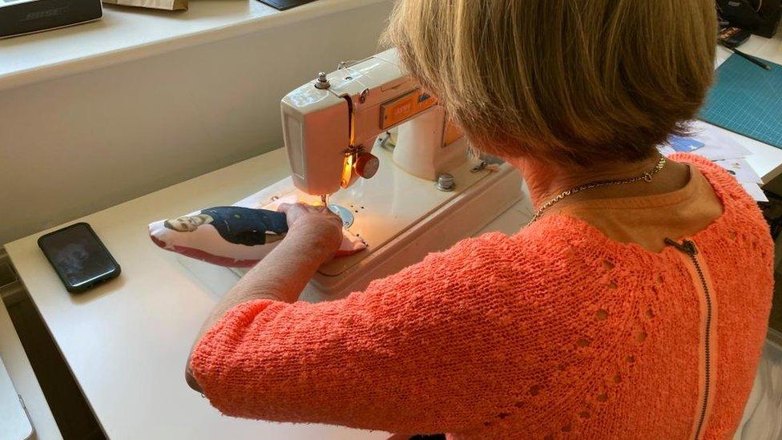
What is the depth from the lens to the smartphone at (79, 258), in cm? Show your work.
Edges: (60, 228), (98, 286)
Real span across the line of sight: about 12.6 cm
Apparent span = sqrt((98 - 60)^2 + (286 - 228)^2) = 69 px
Focal length: about 600 px
Distance = focal length * real span / apparent span = 600 * 12.6 / 69 = 109.6 cm
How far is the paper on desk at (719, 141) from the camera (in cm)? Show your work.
Edges: (696, 135), (752, 155)
Real span across the line of sight: about 13.8 cm
Apparent span = sqrt((752 - 696)^2 + (155 - 135)^2) = 59 px
Distance = focal length * real span / apparent span = 600 * 13.8 / 59 = 140.3 cm
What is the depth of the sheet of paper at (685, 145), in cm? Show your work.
Edges: (669, 143), (704, 145)
Real span across the line of sight: about 8.3 cm
Apparent span = sqrt((704 - 669)^2 + (145 - 143)^2) = 35 px
Distance = focal length * real span / apparent span = 600 * 8.3 / 35 = 142.3 cm
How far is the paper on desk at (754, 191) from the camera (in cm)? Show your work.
Edges: (746, 182), (766, 202)
Real span across the line of sight: about 6.0 cm
Apparent span = sqrt((766 - 746)^2 + (202 - 182)^2) = 28 px
Distance = focal length * real span / apparent span = 600 * 6.0 / 28 = 128.6 cm
